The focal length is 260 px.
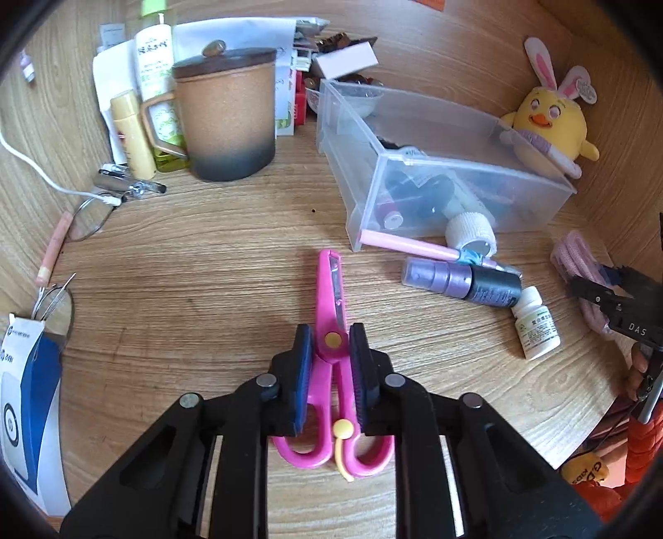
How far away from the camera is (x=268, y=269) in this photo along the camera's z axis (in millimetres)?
162

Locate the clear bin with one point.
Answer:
[456, 166]

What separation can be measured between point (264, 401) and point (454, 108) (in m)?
0.34

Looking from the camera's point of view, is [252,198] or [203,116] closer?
[203,116]

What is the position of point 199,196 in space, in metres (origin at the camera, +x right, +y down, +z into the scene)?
(-0.116, -0.063, 0.197)

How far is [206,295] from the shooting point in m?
0.15

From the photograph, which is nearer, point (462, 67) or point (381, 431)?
point (381, 431)

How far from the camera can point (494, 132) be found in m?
0.27

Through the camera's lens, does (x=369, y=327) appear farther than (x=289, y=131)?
No

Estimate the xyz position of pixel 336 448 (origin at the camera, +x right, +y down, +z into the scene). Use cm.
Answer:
(0.2, 8.2, 9.5)

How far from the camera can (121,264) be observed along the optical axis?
5.83 inches

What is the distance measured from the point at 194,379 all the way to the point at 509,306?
207 millimetres

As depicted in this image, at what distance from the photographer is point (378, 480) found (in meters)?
0.09

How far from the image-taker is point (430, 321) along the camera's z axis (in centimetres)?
15.2

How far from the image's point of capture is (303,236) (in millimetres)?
182

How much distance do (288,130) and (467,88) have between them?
13.09 inches

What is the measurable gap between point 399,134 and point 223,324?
279 millimetres

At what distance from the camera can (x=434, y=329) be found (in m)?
0.15
